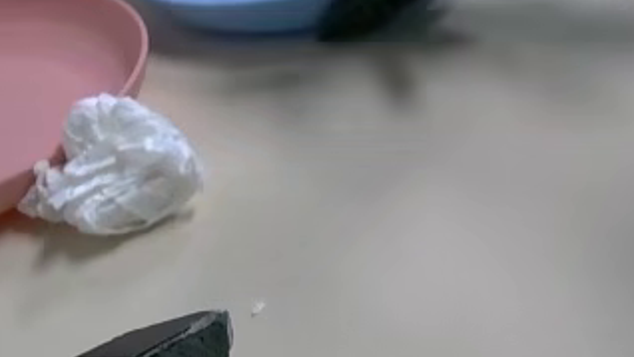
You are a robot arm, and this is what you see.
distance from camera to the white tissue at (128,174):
292 millimeters
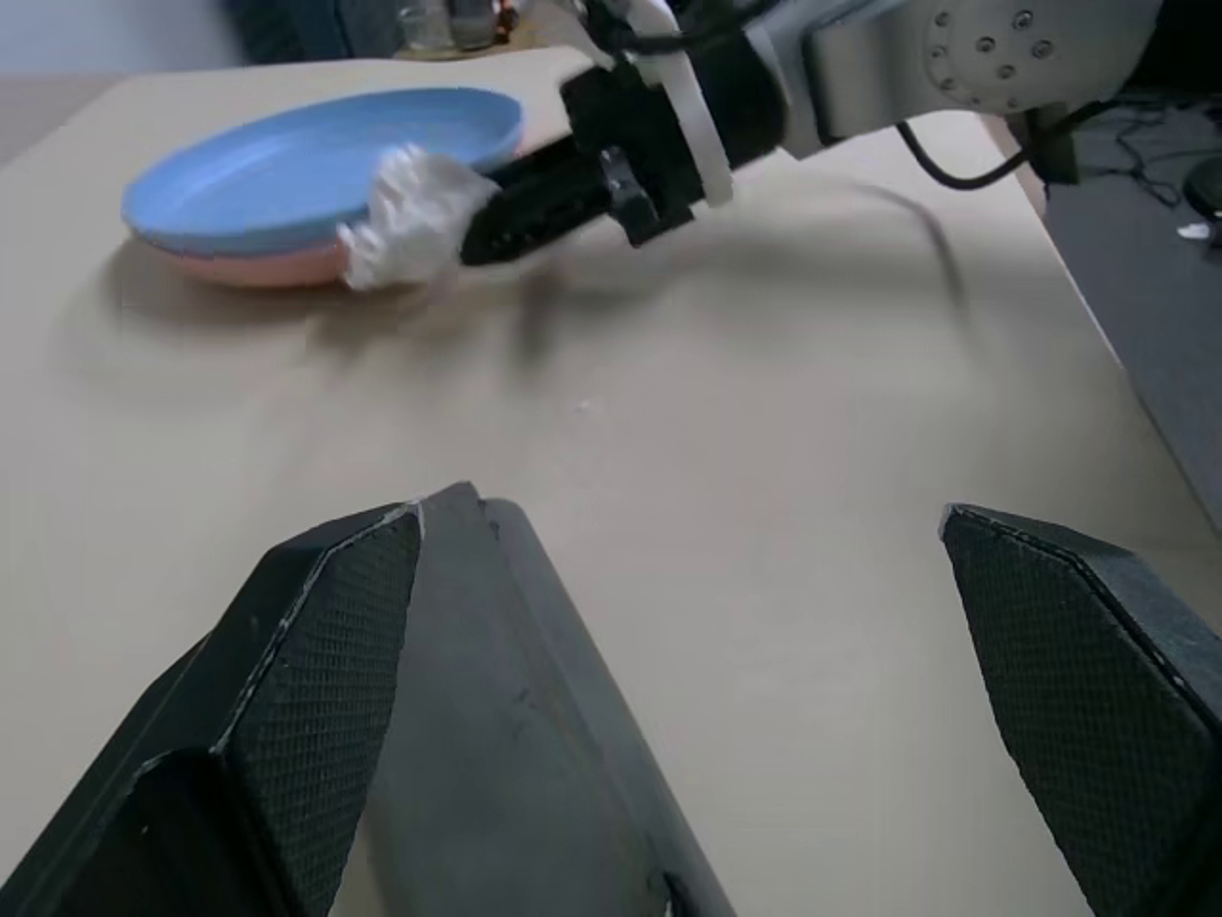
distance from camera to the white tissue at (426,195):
287 millimeters
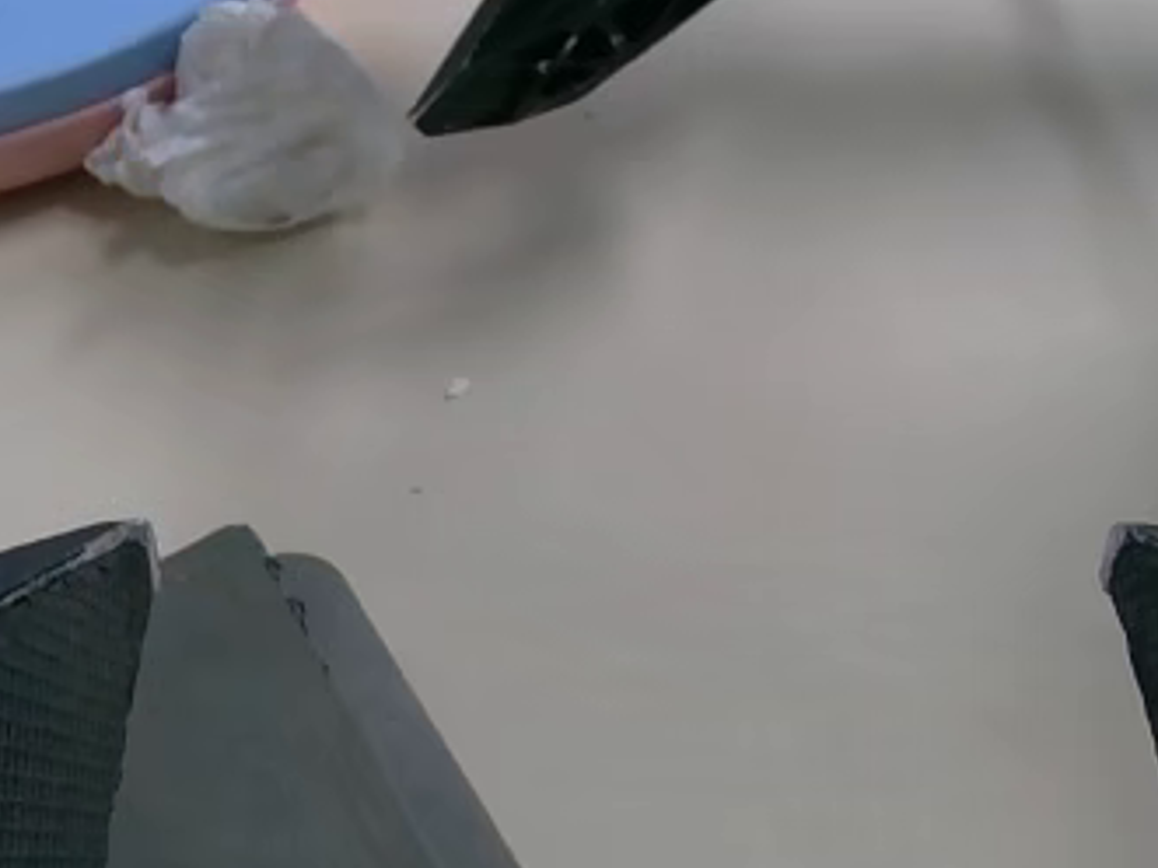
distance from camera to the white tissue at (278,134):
301 millimeters
